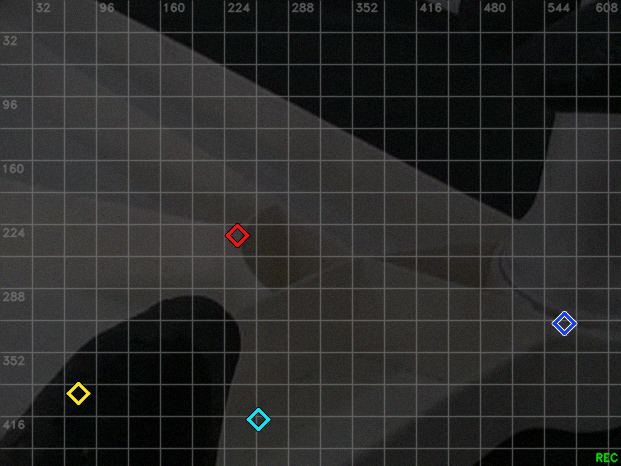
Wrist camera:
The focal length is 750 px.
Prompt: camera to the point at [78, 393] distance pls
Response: 3.0 in.

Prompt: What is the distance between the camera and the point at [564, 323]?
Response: 7.8 in.

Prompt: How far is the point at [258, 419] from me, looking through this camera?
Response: 8.0 in.

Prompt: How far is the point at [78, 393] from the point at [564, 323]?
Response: 6.0 in.

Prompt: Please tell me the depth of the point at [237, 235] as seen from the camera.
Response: 9.0 in.

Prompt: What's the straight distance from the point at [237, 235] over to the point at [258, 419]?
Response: 2.2 in.

